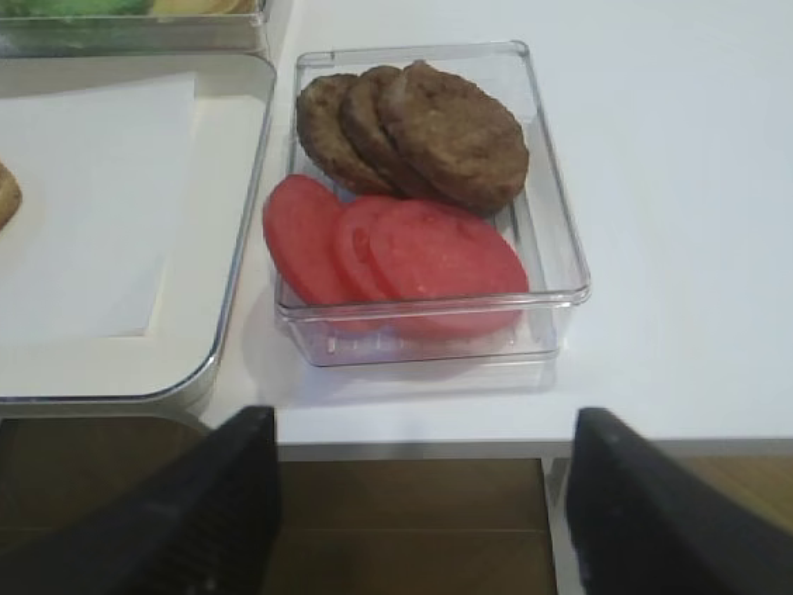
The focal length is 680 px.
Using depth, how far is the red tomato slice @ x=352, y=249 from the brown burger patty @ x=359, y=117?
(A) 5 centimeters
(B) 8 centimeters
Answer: (B) 8 centimeters
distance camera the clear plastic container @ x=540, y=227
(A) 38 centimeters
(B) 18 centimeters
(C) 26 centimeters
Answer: (A) 38 centimeters
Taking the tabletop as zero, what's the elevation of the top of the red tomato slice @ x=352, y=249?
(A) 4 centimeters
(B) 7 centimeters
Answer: (A) 4 centimeters
